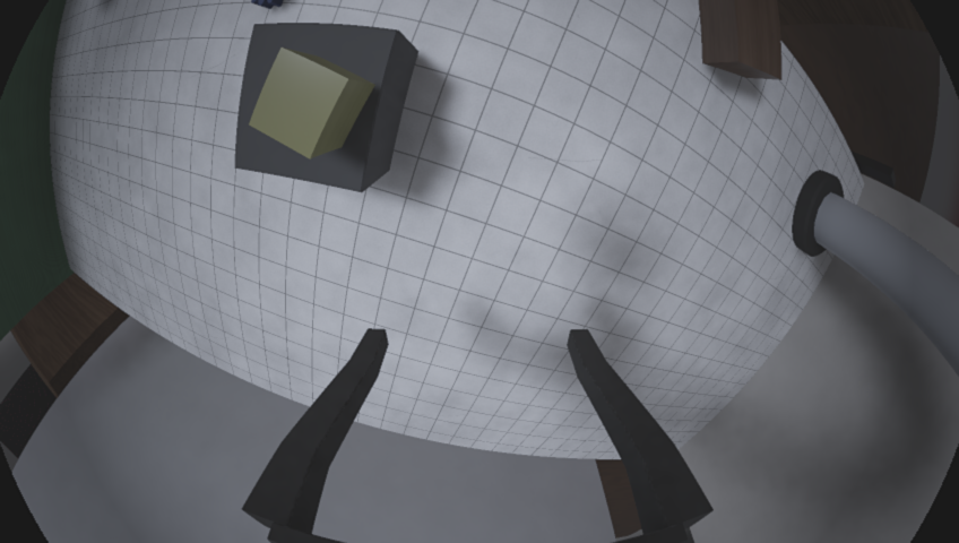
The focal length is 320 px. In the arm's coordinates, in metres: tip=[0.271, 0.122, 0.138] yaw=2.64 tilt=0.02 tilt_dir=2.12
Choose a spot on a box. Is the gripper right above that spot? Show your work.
Box: at (370, 127)
Going straight down, the gripper lands at: (475, 248)
Gap right in the picture ≈ -0.045 m
Gap up in the picture ≈ 0.084 m
Picture right, in the arm's axes = (cos(yaw), sin(yaw)) = (cos(2.64), sin(2.64)) = (-0.877, 0.481)
Picture up, in the arm's axes = (-sin(yaw), cos(yaw)) = (-0.481, -0.877)
Move = gap right · picture right + gap up · picture up = -0.045 · (-0.877, 0.481) + 0.084 · (-0.481, -0.877) = (-0.001, -0.095) m
New position = tip + move = (0.271, 0.122) + (-0.001, -0.095) = (0.270, 0.027) m
Distance to move = √((-0.001)² + (-0.095)²) = 0.095 m
Lined up (within 0.02 m)? 0.095 ≥ 0.02, so no
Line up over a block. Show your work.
Block: at (736, 42)
Going straight down, the gripper lands at: (475, 248)
Gap right in the picture ≈ 0.152 m
Gap up in the picture ≈ 0.155 m
Picture right, in the arm's axes = (cos(yaw), sin(yaw)) = (cos(2.64), sin(2.64)) = (-0.877, 0.481)
Picture up, in the arm's axes = (-sin(yaw), cos(yaw)) = (-0.481, -0.877)
Move = gap right · picture right + gap up · picture up = 0.152 · (-0.877, 0.481) + 0.155 · (-0.481, -0.877) = (-0.208, -0.063) m
New position = tip + move = (0.271, 0.122) + (-0.208, -0.063) = (0.063, 0.059) m
Distance to move = √((-0.208)² + (-0.063)²) = 0.217 m
Lined up to begin with (within 0.02 m)? 0.217 ≥ 0.02, so no
